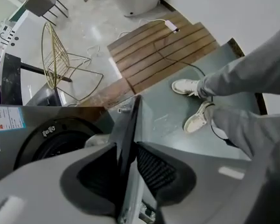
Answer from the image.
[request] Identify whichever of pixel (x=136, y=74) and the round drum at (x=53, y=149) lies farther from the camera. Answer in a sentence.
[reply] Pixel (x=136, y=74) is more distant.
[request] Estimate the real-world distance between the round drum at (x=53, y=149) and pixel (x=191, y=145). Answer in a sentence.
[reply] I'd say 76.0 cm.
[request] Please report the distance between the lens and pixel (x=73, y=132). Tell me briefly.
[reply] Estimated at 31.8 cm.
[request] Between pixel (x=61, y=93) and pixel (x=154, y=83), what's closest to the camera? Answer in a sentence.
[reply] That's pixel (x=154, y=83).
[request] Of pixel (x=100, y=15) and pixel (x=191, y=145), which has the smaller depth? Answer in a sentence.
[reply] It looks like pixel (x=191, y=145) is nearer.
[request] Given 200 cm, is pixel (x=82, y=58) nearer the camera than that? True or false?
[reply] true
